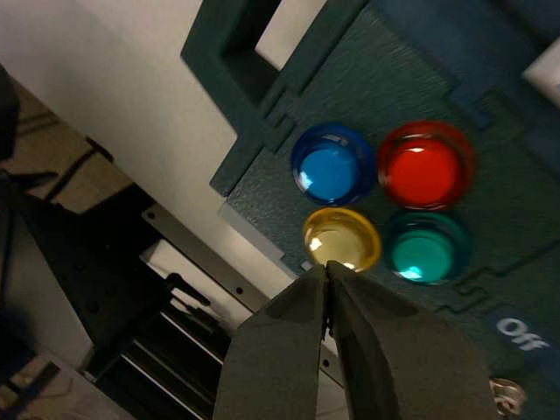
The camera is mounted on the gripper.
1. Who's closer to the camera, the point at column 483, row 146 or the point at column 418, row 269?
The point at column 483, row 146
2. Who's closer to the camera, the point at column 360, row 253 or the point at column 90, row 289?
The point at column 360, row 253
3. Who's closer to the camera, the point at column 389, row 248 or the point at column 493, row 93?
The point at column 493, row 93
